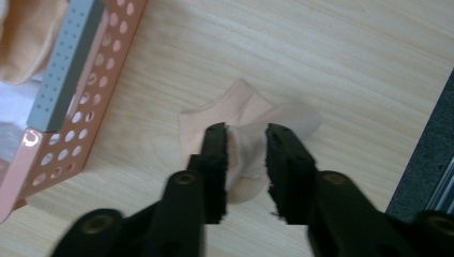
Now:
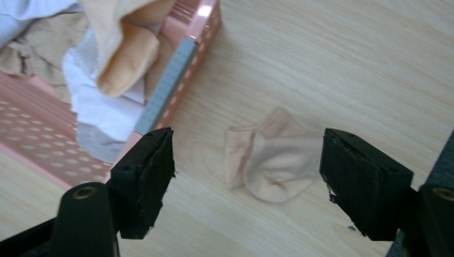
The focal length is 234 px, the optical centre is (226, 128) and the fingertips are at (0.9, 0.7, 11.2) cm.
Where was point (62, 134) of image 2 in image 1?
out of view
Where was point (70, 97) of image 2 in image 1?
out of view
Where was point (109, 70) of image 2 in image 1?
[8, 48]
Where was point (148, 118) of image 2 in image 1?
[44, 107]
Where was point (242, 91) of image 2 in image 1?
[192, 62]
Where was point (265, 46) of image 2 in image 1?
[214, 3]
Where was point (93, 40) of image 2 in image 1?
out of view
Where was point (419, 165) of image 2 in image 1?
[406, 131]
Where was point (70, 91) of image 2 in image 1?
out of view
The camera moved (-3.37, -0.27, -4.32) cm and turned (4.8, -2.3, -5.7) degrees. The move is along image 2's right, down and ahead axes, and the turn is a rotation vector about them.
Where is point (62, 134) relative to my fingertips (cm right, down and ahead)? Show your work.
Same point in image 1: out of view, so can't triangulate
Depth: about 24.9 cm
Right of the camera: about -17.7 cm
Down from the camera: about 0.7 cm
From the fingertips = (right, down, depth) - fingertips = (-17.7, 0.7, 24.9) - (0.9, 0.7, 11.2) = (-18.6, 0.0, 13.7) cm
Between the fingers? no
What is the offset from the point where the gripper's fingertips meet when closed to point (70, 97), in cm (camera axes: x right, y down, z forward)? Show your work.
Same point in image 1: out of view, so can't triangulate
Depth: about 25.6 cm
Right of the camera: about -17.3 cm
Down from the camera: about -3.4 cm
From the fingertips = (right, down, depth) - fingertips = (-17.3, -3.4, 25.6) - (0.9, 0.7, 11.2) = (-18.2, -4.1, 14.4) cm
Between the fingers? no
